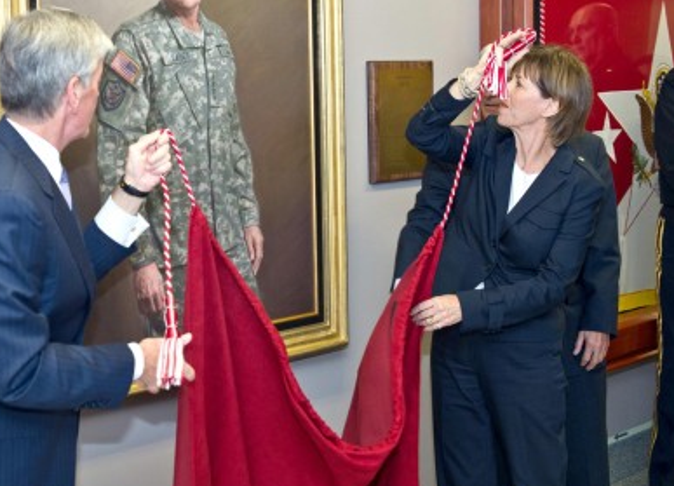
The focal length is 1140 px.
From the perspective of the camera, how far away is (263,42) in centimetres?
309

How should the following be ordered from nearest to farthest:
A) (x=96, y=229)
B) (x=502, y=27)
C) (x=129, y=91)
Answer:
1. (x=96, y=229)
2. (x=129, y=91)
3. (x=502, y=27)

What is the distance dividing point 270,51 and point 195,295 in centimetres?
100

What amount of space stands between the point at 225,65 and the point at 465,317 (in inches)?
35.7

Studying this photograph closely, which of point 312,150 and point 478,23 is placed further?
point 478,23

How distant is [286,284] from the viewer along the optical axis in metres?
3.25

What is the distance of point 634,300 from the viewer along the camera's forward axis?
468cm

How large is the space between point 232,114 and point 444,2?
1.02 meters

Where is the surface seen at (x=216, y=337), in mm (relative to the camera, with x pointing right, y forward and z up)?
(-254, 2420, -198)

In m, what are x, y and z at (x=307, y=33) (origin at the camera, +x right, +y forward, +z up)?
(-0.08, 3.18, 0.59)

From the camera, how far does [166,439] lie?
10.0 ft

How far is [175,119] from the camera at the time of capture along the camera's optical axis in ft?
9.50

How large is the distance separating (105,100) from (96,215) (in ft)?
1.06

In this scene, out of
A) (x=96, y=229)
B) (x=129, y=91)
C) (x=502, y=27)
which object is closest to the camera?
(x=96, y=229)

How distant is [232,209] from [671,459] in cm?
200

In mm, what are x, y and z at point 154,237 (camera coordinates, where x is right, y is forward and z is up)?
(-467, 2905, 13)

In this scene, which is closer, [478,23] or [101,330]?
[101,330]

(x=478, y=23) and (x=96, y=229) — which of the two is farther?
(x=478, y=23)

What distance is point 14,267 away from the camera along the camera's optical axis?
1903 millimetres

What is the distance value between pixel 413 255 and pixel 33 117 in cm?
129

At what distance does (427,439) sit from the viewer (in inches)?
153

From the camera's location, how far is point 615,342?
443 centimetres

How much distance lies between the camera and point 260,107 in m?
3.10
